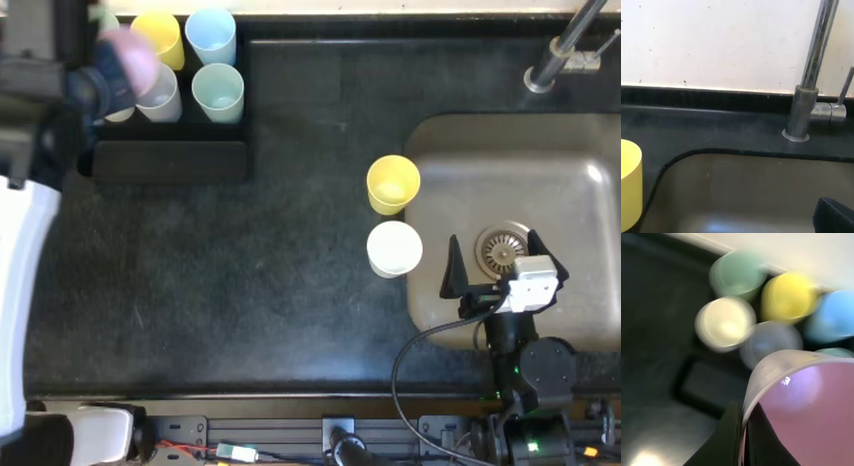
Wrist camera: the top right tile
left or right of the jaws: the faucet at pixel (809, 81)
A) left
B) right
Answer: B
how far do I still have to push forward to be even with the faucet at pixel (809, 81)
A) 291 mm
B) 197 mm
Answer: A
